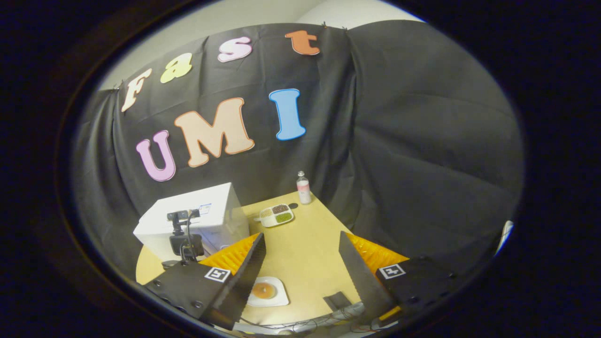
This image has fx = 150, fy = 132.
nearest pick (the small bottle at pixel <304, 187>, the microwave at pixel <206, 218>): microwave
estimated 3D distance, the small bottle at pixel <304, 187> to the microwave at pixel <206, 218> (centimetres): 48.2
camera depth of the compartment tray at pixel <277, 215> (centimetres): 70.8
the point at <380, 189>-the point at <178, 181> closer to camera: point at <178, 181>
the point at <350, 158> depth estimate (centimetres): 94.8
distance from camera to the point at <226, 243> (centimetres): 34.7
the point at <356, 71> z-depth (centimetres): 70.2
